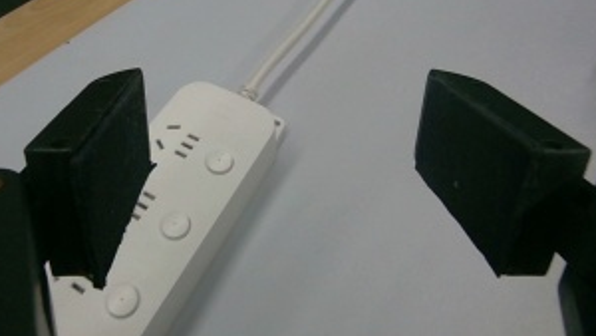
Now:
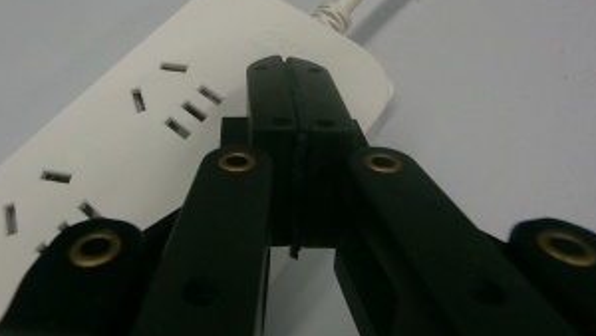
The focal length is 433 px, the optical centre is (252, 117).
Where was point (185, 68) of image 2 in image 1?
[179, 126]
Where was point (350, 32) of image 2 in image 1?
[262, 97]
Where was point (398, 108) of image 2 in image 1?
[290, 134]
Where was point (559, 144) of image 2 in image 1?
[371, 141]
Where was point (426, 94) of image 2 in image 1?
[304, 125]
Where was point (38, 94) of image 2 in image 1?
hidden
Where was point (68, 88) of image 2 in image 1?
hidden
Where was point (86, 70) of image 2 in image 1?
hidden
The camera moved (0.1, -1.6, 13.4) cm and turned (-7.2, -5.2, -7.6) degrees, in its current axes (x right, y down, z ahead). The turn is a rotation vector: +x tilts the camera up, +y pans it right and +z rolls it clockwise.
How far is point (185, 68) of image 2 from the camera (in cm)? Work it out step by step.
Match in image 1: (179, 126)
Lens distortion: small
Without the rotation = (179, 126) rotated by (7.2, 5.2, 7.6) degrees = (222, 65)
Shift in x = 222 - 185 = 37 px
Pixels from centre = 222 - 252 = -30 px
Depth = (focal length * move right - pixels from centre * move ahead) / shift = (433 * 0.1 - (-30) * 13.4) / 37 = (43.3 - (-402)) / 37 = 445.3 / 37 = 12.0 cm
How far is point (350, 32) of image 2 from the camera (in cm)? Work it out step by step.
Match in image 1: (262, 97)
Lens distortion: small
Without the rotation = (262, 97) rotated by (7.2, 5.2, 7.6) degrees = (308, 46)
Shift in x = 308 - 350 = -42 px
Pixels from centre = 308 - 252 = 56 px
Depth = (focal length * move right - pixels from centre * move ahead) / shift = (433 * 0.1 - 56 * 13.4) / (-42) = (43.3 - 750.4) / (-42) = -707.1 / (-42) = 16.8 cm
